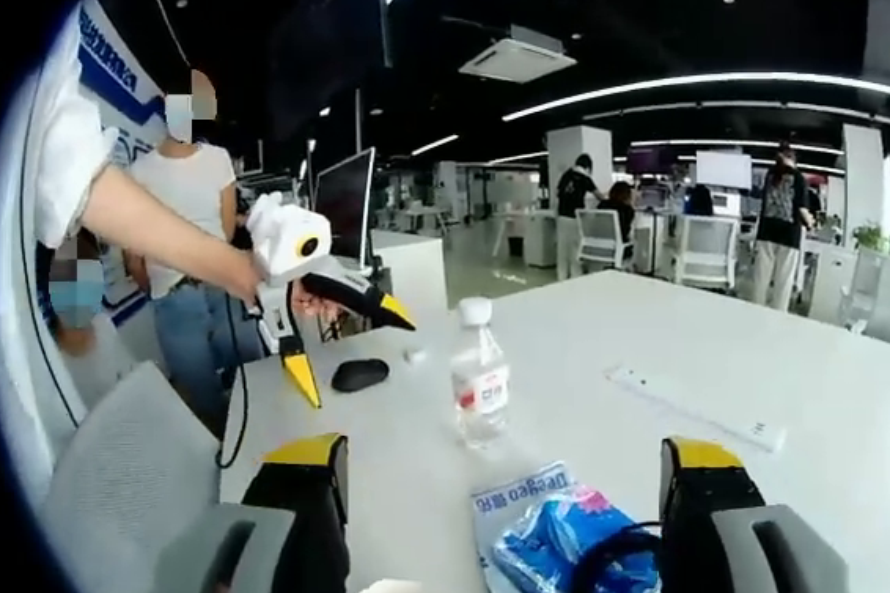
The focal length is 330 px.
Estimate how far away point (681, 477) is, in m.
0.074
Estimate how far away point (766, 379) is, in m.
0.401
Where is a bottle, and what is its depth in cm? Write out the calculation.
Location: (478, 367)
Opposite edges: (452, 372), (508, 372)
Size in pixels = 508 - 452 = 56 px
Physical size ≈ 5.6 cm
Distance = focal length × physical size / size in pixels = 330 × 5.6 / 56 = 33.0 cm
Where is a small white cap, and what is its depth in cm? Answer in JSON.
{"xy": [475, 310], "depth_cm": 30.8}
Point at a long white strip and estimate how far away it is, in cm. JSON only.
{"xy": [724, 76], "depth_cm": 245.5}
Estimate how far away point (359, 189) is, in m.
0.599
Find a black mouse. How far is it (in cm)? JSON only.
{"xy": [356, 375], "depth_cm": 47.9}
